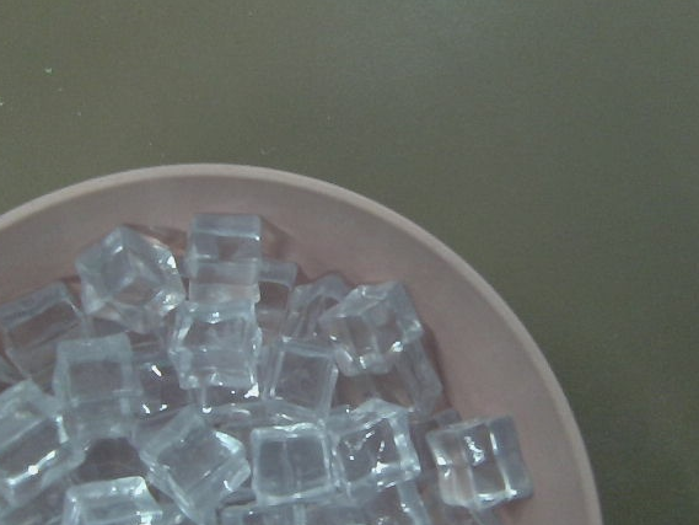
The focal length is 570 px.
Prompt: Which of the spot at <598, 113> and the spot at <224, 310> is at the greater distance from the camera? Reply in plain English.
Response: Of the spot at <598, 113> and the spot at <224, 310>, the one sitting further away is the spot at <598, 113>.

Prompt: Along the viewing direction, how far away is the spot at <340, 25>? Reply in plain English.
Response: In camera coordinates, the spot at <340, 25> has a depth of 11.2 in.

Prompt: how far is it the spot at <609, 44> to the spot at <224, 310>
Reply in plain English.
Response: In the real scene, the spot at <609, 44> and the spot at <224, 310> are separated by 9.7 in, point to point.

Prompt: Which is nearer to the camera, would you say: the spot at <609, 44> or the spot at <345, 385>? Reply in plain English.
Response: Of the spot at <609, 44> and the spot at <345, 385>, the one in front from the camera's view is the spot at <345, 385>.

Prompt: What is the distance between the camera and the spot at <527, 489>? Reply in plain English.
Response: Seen from the camera, the spot at <527, 489> lies at a depth of 6.9 in.

Prompt: For the log: distance between the spot at <340, 25> and the spot at <345, 385>? Reply in plain English.
Response: distance from the spot at <340, 25> to the spot at <345, 385> is roughly 7.2 in

Prompt: How far is the spot at <253, 37> from where the picture was taken? Reply in plain English.
Response: From the lens, the spot at <253, 37> is about 10.9 in away.

Prompt: Taking depth into account, what's the distance between the spot at <598, 113> and the spot at <253, 37>? Reply in plain English.
Response: The 3D distance between the spot at <598, 113> and the spot at <253, 37> comes to 6.9 in.

